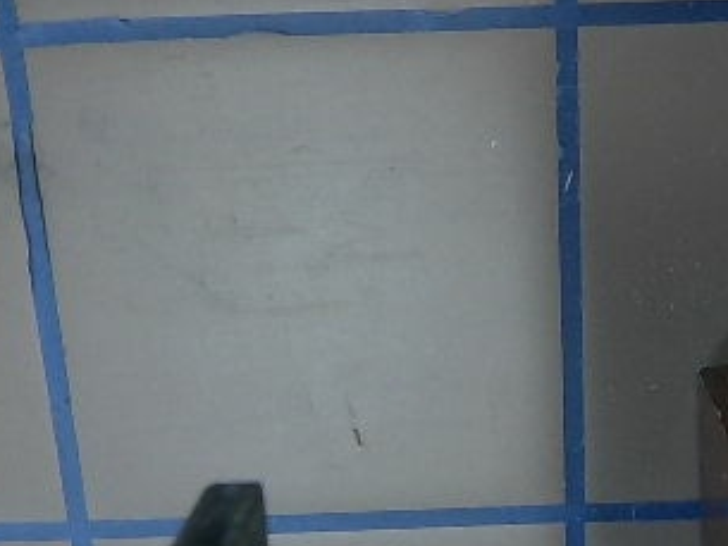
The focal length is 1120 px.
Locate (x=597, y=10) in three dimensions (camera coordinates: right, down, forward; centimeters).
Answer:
(9.9, -11.2, 46.2)

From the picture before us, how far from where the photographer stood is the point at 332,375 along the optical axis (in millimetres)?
524

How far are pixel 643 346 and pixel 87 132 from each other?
0.265 meters

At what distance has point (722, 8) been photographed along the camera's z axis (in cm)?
45.5

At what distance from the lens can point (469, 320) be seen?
1.669ft

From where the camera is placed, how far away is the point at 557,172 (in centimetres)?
48.4

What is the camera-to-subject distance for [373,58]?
1.573ft

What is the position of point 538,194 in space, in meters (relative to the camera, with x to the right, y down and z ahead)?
(0.077, -0.035, 0.488)

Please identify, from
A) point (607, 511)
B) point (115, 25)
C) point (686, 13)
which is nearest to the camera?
point (686, 13)

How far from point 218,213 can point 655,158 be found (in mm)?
195

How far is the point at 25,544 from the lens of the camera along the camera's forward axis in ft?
1.862

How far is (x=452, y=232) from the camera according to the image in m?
0.498

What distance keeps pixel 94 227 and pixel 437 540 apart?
0.216 meters

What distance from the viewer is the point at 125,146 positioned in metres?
0.504

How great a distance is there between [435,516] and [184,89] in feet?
0.752

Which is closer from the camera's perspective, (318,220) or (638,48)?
(638,48)

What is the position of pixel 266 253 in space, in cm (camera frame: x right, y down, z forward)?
(-4.3, -0.9, 51.1)

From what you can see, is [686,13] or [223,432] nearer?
[686,13]

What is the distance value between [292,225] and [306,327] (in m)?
0.049

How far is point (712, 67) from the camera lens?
46.3 cm

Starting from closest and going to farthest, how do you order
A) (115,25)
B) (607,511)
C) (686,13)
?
(686,13), (115,25), (607,511)

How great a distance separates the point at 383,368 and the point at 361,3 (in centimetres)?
16.5

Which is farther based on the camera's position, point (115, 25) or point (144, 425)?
point (144, 425)
